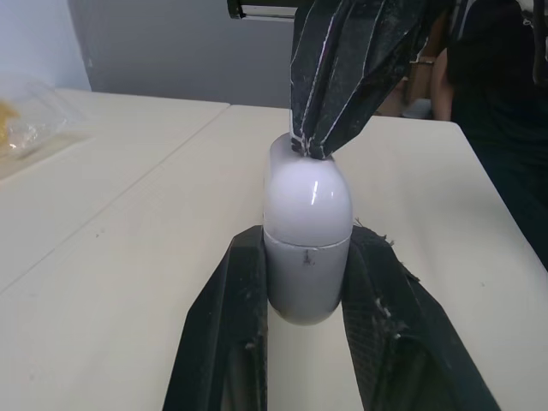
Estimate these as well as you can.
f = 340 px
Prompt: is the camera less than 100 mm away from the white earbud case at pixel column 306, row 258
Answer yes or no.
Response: Yes.

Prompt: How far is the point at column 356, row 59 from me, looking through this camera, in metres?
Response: ~0.076 m.

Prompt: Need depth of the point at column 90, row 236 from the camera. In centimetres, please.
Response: ~29.1 cm.

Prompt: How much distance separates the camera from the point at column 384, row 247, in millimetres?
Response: ~74 mm.

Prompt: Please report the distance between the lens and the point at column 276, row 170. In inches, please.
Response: ~3.0 in.

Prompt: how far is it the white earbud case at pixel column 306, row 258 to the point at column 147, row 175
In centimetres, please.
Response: ~35.2 cm.

